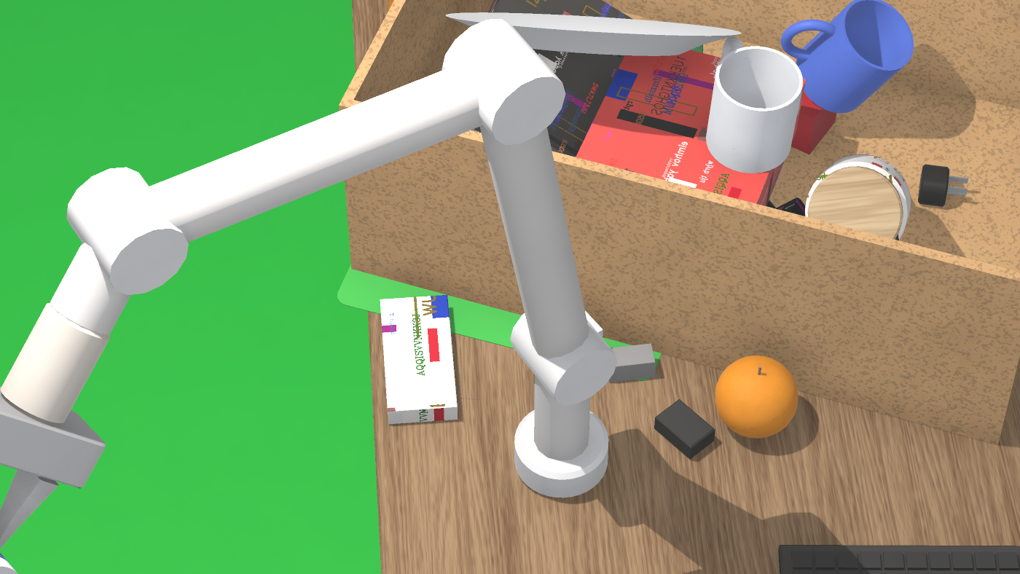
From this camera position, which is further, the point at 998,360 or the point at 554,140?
the point at 554,140

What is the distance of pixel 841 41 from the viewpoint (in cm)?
239.7

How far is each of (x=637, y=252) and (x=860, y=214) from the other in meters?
0.20

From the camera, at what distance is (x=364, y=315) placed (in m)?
3.24

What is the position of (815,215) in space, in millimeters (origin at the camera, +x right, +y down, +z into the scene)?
(263, -62, 2277)

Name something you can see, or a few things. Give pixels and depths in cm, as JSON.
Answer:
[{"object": "mug", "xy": [753, 108], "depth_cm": 224.1}, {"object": "charger", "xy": [938, 185], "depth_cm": 243.0}]

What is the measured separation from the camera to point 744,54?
228.8 centimetres

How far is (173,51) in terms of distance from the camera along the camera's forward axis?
138.58 inches

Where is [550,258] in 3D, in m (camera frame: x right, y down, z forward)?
(0.031, -0.021, 2.008)

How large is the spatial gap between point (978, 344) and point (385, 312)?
1.723 ft

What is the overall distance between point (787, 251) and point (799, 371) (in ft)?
0.52

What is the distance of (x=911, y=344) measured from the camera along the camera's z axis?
222.5 cm

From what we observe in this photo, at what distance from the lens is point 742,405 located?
7.377 feet

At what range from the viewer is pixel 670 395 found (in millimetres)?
2323

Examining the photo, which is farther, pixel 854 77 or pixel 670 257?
pixel 854 77

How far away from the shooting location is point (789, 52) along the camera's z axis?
2.44m

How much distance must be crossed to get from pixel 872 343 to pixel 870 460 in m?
0.11

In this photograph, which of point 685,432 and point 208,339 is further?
point 208,339
